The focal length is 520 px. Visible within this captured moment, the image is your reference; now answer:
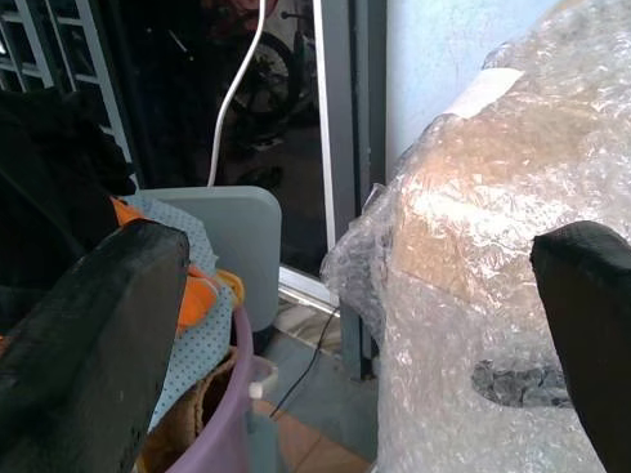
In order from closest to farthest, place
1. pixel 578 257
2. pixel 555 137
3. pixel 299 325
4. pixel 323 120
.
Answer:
pixel 578 257 → pixel 555 137 → pixel 323 120 → pixel 299 325

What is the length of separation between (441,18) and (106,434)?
753 millimetres

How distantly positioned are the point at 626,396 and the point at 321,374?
1043 millimetres

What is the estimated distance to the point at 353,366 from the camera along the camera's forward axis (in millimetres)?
1046

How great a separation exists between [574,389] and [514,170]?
0.106 m

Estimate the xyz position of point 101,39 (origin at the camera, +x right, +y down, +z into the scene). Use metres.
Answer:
(-0.428, -0.393, 1.019)

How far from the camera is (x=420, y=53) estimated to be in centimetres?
75.3

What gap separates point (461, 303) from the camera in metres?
0.202

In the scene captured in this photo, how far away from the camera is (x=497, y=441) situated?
21.1 cm

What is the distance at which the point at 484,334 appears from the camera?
19.8 cm

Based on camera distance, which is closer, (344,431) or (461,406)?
(461,406)

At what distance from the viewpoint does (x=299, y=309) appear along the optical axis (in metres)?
1.155

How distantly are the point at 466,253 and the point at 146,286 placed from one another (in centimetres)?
14.0

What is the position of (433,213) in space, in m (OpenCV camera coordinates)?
(0.045, -0.009, 0.199)

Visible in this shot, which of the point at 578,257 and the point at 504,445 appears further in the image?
the point at 504,445

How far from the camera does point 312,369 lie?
1096 mm

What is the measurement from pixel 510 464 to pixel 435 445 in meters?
0.034

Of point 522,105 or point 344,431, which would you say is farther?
point 344,431

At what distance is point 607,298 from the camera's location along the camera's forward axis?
0.078m

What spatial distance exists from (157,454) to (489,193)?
0.326 metres

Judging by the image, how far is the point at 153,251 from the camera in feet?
0.279

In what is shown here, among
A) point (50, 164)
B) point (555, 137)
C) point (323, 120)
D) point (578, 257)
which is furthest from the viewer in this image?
point (323, 120)

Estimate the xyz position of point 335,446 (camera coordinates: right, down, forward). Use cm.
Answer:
(3.8, 39.7, 100.7)
